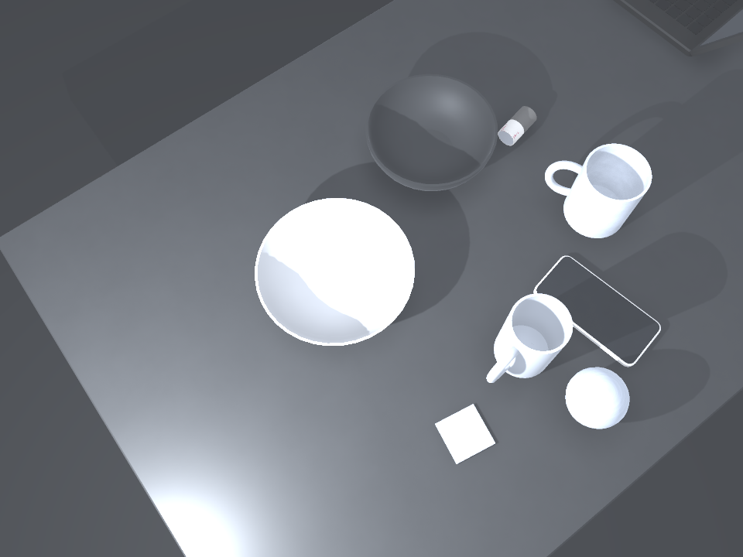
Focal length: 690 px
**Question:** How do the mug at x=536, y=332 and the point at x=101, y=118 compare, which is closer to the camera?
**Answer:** mug at x=536, y=332

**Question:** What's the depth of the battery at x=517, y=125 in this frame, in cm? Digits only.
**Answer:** 89.8

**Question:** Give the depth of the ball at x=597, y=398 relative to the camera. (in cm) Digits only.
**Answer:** 72.6

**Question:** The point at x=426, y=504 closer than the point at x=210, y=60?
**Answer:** yes

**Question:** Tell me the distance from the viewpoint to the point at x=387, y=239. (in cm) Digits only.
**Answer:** 83.1

